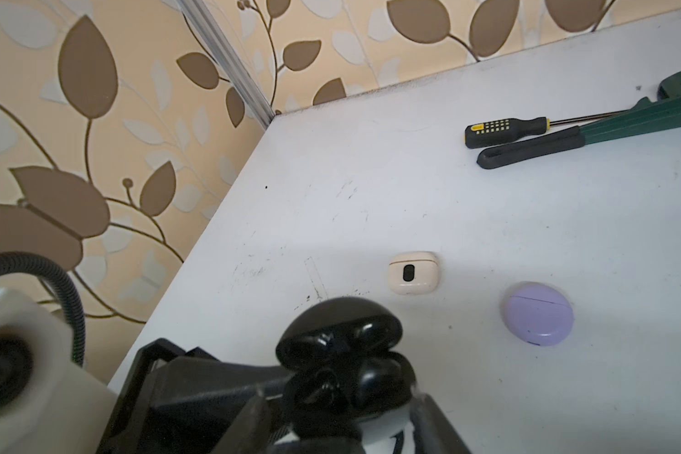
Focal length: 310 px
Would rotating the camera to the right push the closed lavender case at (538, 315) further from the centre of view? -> No
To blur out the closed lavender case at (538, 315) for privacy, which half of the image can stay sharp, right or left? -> Left
